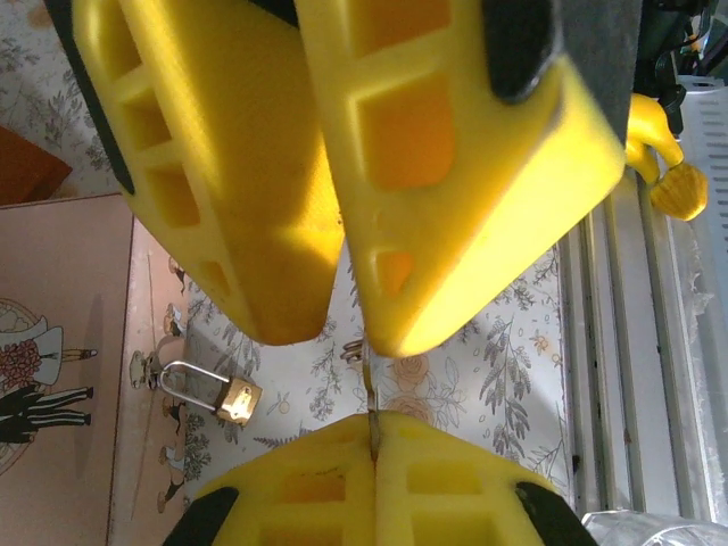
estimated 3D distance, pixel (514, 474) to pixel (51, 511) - 28cm.
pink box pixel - (57, 284)
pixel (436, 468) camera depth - 7cm.
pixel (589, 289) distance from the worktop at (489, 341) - 9cm.
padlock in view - Y.
